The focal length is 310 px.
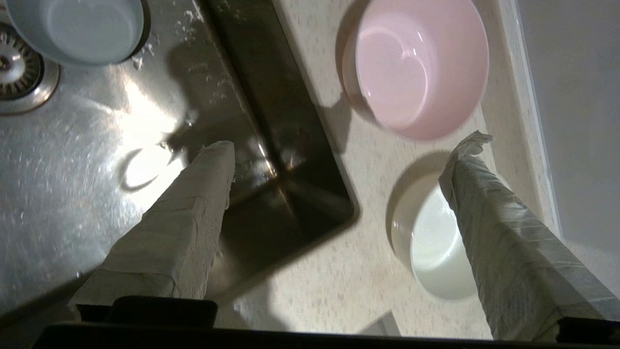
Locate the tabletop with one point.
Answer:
[339, 271]

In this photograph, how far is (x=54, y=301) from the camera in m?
0.39

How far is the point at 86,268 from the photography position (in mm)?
402
